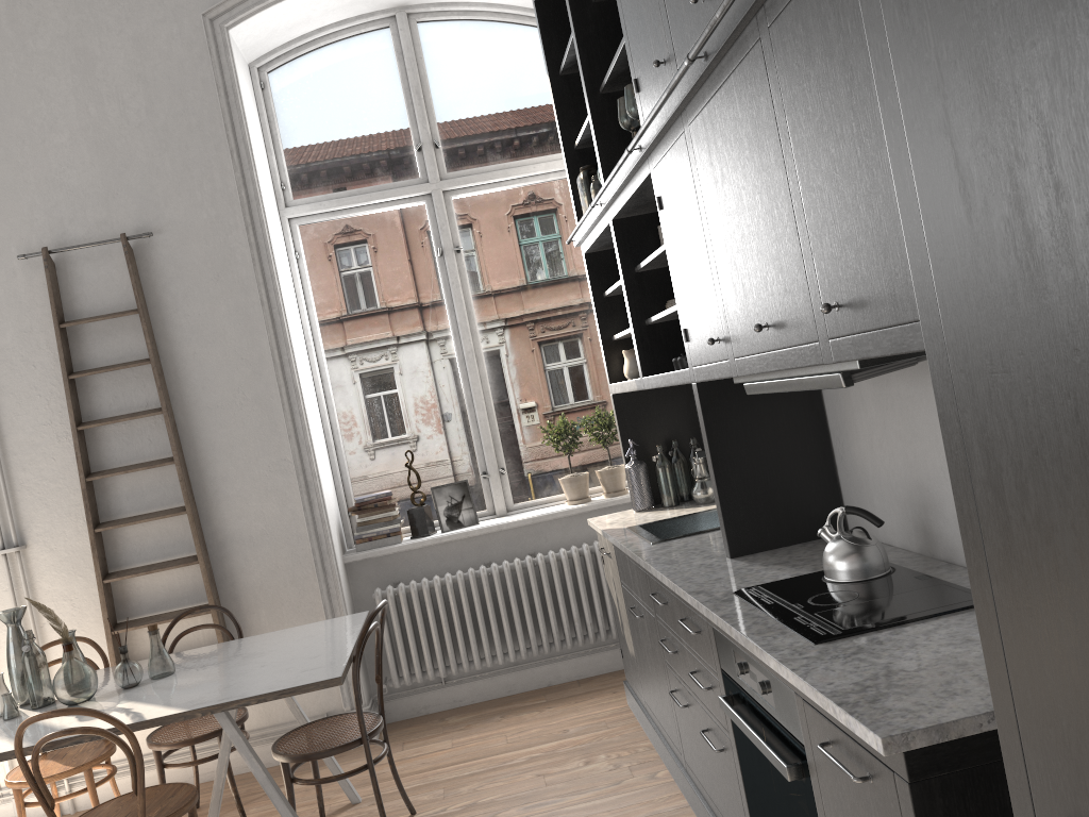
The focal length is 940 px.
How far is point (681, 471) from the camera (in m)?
4.553
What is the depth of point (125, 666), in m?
3.662
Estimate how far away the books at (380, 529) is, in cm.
523.6
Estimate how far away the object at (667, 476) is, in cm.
450.8
